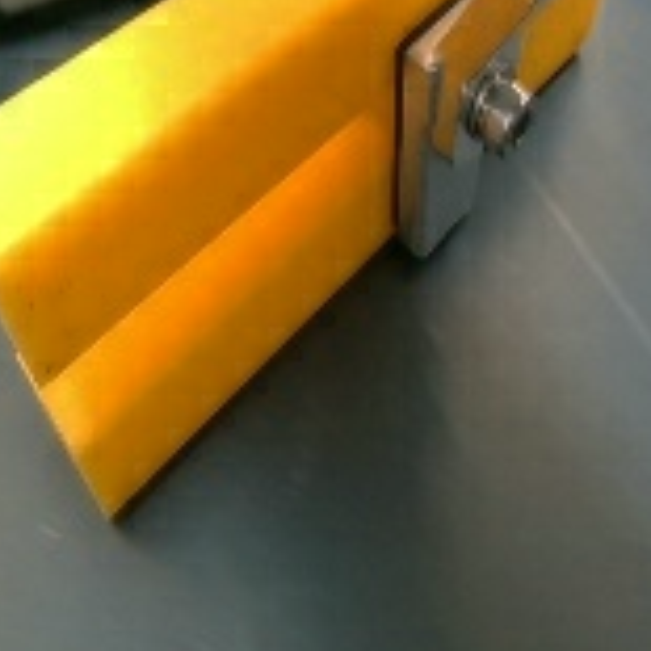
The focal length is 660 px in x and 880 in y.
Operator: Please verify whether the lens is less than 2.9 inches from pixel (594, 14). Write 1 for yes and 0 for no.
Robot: 0
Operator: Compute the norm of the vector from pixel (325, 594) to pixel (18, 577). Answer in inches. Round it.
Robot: 2 inches
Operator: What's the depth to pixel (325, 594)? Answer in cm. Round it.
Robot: 11 centimeters
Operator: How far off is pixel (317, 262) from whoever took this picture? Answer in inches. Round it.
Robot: 5 inches
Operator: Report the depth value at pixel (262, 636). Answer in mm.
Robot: 110 millimeters
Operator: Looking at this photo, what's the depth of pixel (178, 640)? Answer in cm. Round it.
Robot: 11 centimeters
